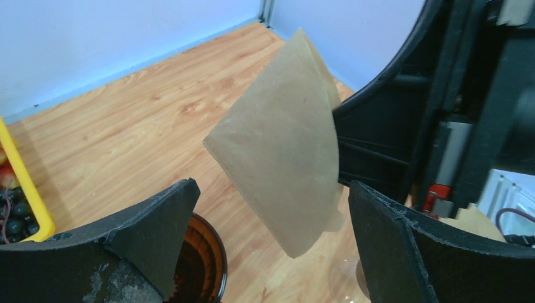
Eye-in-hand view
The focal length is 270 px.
For the fingers to line up with the yellow tray seen at (41, 214), the hand should shift 29.0 centimetres to the left.
The brown paper coffee filter seen at (272, 143) is located 2.6 centimetres from the end effector's fingertips.
Along the gripper's pointing direction, the yellow tray seen at (41, 214) lies ahead of the fingertips by 7.3 centimetres.
